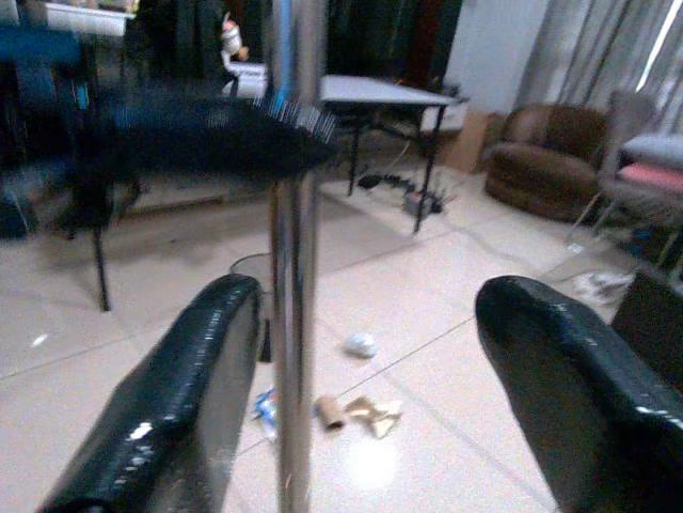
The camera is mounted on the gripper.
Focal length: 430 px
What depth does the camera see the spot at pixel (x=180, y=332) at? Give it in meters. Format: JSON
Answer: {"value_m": 0.071}
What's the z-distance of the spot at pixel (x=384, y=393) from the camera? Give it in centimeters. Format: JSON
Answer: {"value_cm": 113.8}
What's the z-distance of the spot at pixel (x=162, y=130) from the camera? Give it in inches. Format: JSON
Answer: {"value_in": 5.2}
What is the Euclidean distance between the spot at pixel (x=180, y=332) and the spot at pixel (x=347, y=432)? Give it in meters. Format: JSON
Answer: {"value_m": 1.044}
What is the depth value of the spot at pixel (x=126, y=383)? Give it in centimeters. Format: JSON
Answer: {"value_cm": 6.2}
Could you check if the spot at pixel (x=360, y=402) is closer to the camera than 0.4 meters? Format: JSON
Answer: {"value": false}
